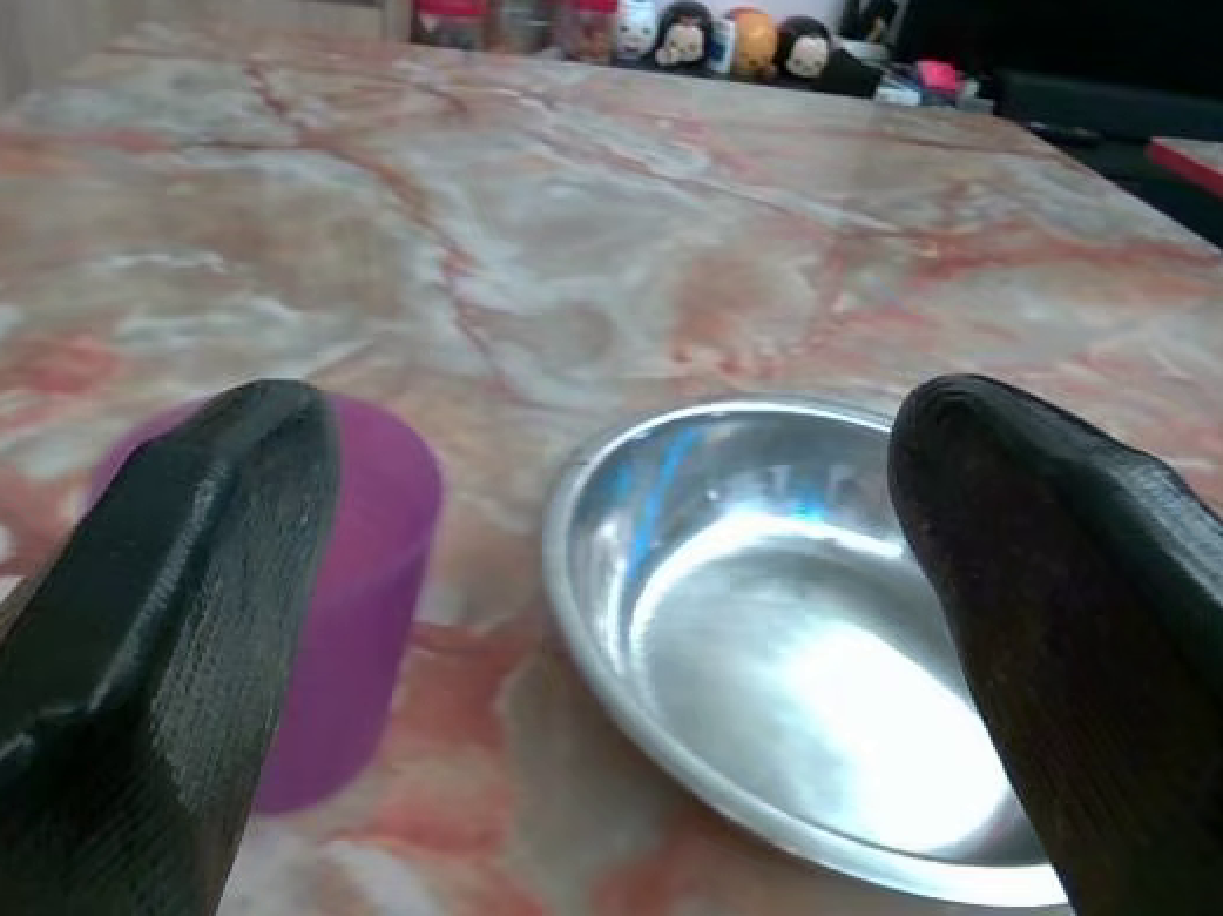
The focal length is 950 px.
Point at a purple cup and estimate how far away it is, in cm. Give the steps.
Position in the image: (357, 710)
Edges: (323, 798), (389, 411)
Apparent span = sqrt((389 - 323)^2 + (798 - 411)^2) = 393 px
True span: about 9.5 cm
Depth = focal length * true span / apparent span = 950 * 9.5 / 393 = 23.0 cm
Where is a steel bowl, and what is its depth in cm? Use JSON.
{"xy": [742, 597], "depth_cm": 29.8}
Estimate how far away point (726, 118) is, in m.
0.818
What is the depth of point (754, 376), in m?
0.433
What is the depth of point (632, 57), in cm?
160.9
